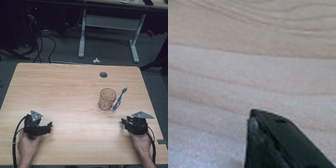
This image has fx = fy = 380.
Question: What's the range from the camera to point <218, 108>? (in centimetres)
Answer: 12.4 centimeters

Question: Length of the straight line joining point <218, 108> and point <198, 32>? (in centimetres)
Answer: 3.5 centimeters

Question: Estimate depth: point <174, 101>. (in centimetres)
Answer: 12.3 centimeters

Question: Is the distance from the camera to point <196, 16> smaller than the distance from the camera to point <239, 158>? Answer yes or no.
Answer: no

Question: Quick one: depth of point <255, 71>? (in centimetres)
Answer: 13.6 centimeters

Question: Please tell me the depth of point <198, 32> as seen from the camera. (in centimetres)
Answer: 14.3 centimeters

Question: How far are point <196, 16> and point <255, 71> from each other? (in centimetres)
Answer: 3.4 centimeters

